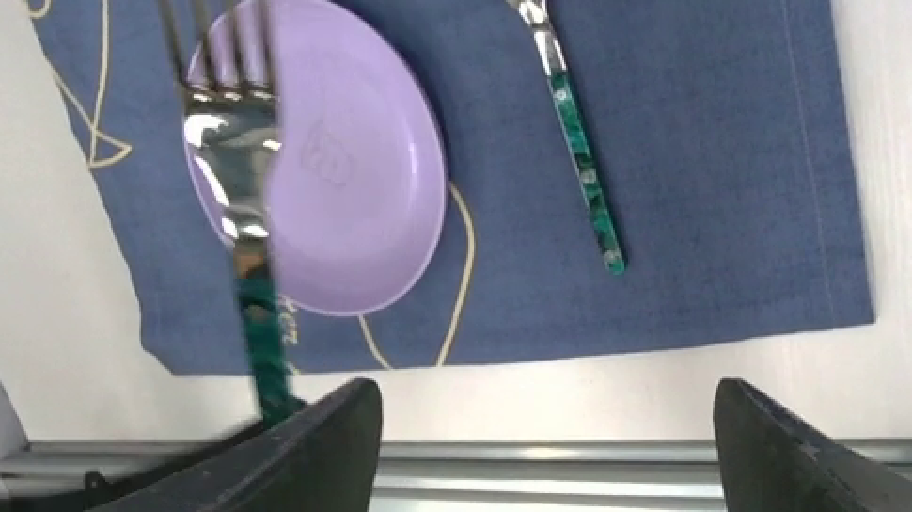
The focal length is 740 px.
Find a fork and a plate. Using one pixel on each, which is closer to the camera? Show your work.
Fork: at (239, 170), depth ≈ 20.5 cm
Plate: at (358, 189), depth ≈ 47.1 cm
Depths: 20.5 < 47.1
Answer: fork
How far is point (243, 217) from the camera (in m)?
0.221
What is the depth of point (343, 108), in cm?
45.4
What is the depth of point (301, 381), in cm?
55.7
